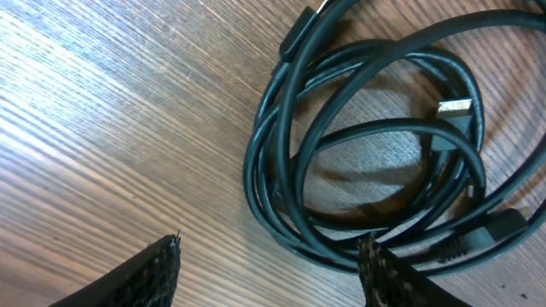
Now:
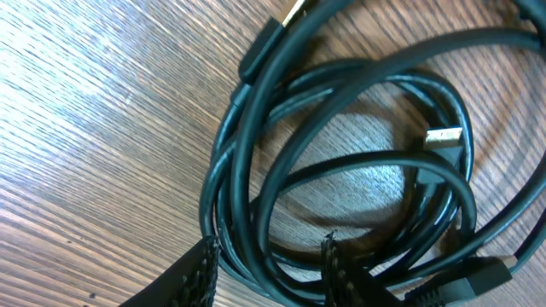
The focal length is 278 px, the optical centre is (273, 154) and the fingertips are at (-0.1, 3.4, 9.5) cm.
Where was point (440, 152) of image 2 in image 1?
[451, 120]
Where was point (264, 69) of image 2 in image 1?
[300, 49]
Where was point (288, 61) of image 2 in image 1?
[320, 43]
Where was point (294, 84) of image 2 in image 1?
[324, 62]
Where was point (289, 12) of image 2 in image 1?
[322, 2]
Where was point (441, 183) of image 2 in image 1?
[453, 150]
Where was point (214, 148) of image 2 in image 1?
[256, 119]
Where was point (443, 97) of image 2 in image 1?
[454, 72]
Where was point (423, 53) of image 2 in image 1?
[437, 33]
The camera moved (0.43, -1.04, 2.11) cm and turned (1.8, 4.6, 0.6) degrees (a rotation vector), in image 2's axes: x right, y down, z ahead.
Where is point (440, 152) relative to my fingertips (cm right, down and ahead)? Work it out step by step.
Match in image 1: (451, 120)
Lens distortion: small
Corrected for the turn = (451, 120) rotated by (-1.8, -4.6, -0.6) degrees = (420, 129)
Disparity in y = 129 − 152 = -23 px
Pixels from centre = 129 − 154 = -25 px
Depth = (focal length × move down − pixels from centre × move ahead) ÷ disparity = (278 × (-1.04) − (-25) × 2.11) ÷ (-23) = (-289.12 − (-52.75)) ÷ (-23) = -236.37 ÷ (-23) = 10.3 cm
Right of the camera = (x − centre x) × depth ÷ focal length = (440 − 273) × 10.3 ÷ 278 = 6.2 cm
Down from the camera = (y − centre y) × depth ÷ focal length = (152 − 154) × 10.3 ÷ 278 = -0.1 cm
Offset = (right, down, depth) − fingertips = (6.2, -0.1, 10.3) − (-0.1, 3.4, 9.5) = (6.3, -3.5, 0.8) cm
Would the fingertips close on that exact spot? no
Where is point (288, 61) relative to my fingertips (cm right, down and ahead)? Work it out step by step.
Match in image 1: (320, 43)
Lens distortion: small
Corrected for the turn = (320, 43) rotated by (-1.8, -4.6, -0.6) degrees = (296, 54)
Disparity in x = 296 − 288 = 8 px, too small to triangulate
Depth by eye ≈ 8.1 cm
Right of the camera = (x − centre x) × depth ÷ focal length = (288 − 273) × 8.1 ÷ 278 = 0.4 cm
Down from the camera = (y − centre y) × depth ÷ focal length = (61 − 154) × 8.1 ÷ 278 = -2.7 cm
Offset = (right, down, depth) − fingertips = (0.4, -2.7, 8.1) − (-0.1, 3.4, 9.5) = (0.5, -6.1, -1.4) cm
Would the fingertips close on that exact spot? no
